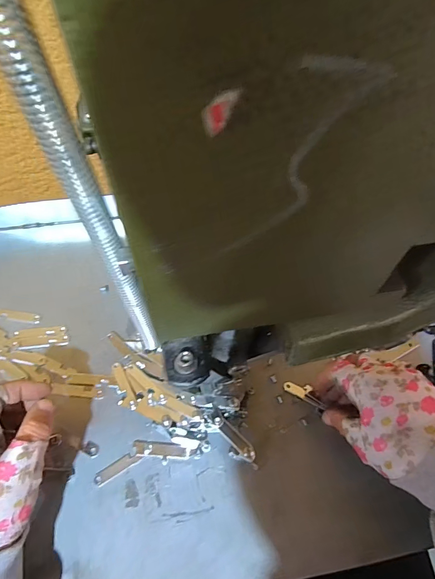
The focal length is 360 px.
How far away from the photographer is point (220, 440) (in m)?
0.327

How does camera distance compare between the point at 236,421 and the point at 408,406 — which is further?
the point at 236,421

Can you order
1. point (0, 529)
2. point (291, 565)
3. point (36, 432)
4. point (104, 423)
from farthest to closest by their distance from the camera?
point (104, 423) → point (291, 565) → point (36, 432) → point (0, 529)

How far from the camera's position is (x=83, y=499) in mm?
301

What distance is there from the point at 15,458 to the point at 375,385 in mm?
255

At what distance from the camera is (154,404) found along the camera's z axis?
13.11 inches

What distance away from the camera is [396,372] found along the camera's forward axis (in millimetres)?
276

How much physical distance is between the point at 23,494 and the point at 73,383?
129 millimetres

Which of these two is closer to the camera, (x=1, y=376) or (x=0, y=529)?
(x=0, y=529)

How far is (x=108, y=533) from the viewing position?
0.950ft

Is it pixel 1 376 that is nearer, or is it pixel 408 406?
pixel 408 406

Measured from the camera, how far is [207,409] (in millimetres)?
325

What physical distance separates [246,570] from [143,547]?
8.3cm

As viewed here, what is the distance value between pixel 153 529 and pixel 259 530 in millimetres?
86

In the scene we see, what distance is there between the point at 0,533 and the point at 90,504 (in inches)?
3.60

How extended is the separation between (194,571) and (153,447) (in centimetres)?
9.8

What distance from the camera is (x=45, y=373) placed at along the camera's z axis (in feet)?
1.162

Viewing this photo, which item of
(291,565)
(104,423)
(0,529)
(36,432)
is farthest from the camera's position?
(104,423)

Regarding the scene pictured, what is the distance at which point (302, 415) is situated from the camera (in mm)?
338

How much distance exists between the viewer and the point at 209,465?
1.041 feet

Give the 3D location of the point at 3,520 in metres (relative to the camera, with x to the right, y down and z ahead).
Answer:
(-0.130, 0.141, 0.219)

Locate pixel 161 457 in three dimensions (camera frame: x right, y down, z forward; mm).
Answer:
(-49, 149, 318)

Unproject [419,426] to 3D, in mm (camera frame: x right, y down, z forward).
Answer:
(140, 95, 249)
